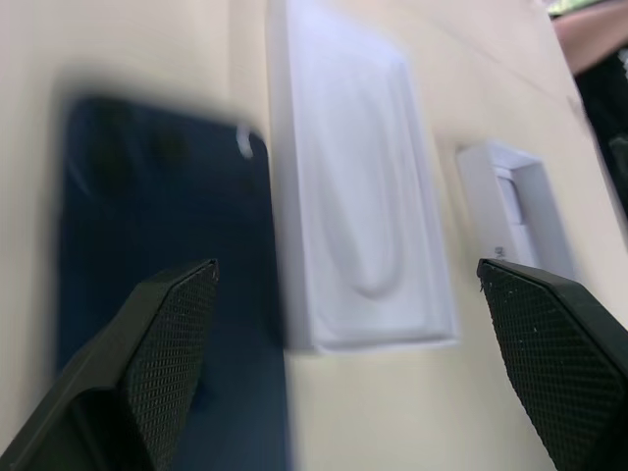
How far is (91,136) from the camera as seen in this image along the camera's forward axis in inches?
4.97

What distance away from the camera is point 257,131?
0.172m

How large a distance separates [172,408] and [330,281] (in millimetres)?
106

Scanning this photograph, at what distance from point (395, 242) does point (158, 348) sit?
0.521 ft

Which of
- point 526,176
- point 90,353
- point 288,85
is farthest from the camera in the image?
point 526,176

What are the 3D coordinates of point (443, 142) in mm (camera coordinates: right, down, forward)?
(90, -66, 270)

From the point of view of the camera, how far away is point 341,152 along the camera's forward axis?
0.663 feet

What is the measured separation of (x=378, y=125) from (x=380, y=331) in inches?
4.76

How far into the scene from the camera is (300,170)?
0.176 m

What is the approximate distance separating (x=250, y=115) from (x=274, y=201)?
42 millimetres

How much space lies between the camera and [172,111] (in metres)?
0.147

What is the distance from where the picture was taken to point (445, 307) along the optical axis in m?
0.213

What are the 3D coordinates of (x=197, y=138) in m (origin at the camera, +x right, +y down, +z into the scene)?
(-0.045, -0.038, 0.150)

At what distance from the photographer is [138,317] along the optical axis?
0.217 feet

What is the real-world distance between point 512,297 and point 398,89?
20.4cm

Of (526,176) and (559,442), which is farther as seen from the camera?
(526,176)

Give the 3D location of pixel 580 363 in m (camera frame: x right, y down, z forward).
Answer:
(0.044, 0.021, 0.063)

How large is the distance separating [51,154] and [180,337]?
0.083 metres

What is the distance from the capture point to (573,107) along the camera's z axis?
519mm

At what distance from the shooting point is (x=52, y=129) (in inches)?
4.78

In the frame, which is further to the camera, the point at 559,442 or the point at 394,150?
the point at 394,150

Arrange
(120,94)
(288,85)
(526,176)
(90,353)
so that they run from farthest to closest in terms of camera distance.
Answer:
(526,176)
(288,85)
(120,94)
(90,353)

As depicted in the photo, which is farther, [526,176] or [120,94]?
[526,176]
